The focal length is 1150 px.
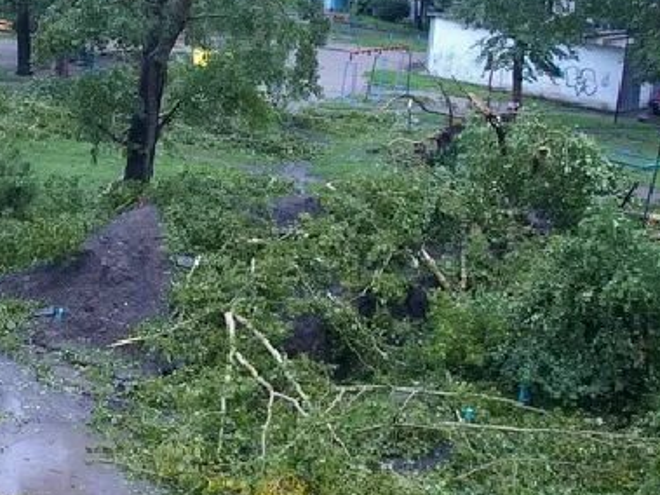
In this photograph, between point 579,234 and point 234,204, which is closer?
point 579,234

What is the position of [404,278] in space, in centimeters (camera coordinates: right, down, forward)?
(111, 45, 1792)

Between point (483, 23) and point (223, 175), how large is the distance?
66.5 ft

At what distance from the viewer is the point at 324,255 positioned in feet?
57.4

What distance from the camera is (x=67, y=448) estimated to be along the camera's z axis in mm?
13710

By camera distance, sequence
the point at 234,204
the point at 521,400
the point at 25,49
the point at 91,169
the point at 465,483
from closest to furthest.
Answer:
the point at 465,483, the point at 521,400, the point at 234,204, the point at 91,169, the point at 25,49

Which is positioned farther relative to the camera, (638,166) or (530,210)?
(638,166)

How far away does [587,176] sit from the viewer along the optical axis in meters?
19.5

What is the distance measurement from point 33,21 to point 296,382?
29.2m

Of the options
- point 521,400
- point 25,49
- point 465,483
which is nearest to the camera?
point 465,483

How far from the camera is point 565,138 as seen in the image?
19.6m

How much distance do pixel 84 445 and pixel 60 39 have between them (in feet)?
27.2

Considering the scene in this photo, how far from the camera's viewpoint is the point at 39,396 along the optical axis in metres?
15.0

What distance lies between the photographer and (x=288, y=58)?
20.8m

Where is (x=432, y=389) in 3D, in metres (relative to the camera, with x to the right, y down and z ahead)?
(1.26, 1.77, 15.01)

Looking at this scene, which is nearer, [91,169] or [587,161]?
[587,161]

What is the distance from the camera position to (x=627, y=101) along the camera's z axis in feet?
141

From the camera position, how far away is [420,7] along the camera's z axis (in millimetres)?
61103

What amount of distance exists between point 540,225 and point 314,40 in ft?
16.7

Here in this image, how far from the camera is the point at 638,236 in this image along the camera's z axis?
606 inches

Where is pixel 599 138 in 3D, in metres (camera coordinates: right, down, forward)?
(8.40, -3.49, 37.70)

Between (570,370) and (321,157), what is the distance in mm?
16196

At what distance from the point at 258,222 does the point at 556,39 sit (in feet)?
69.6
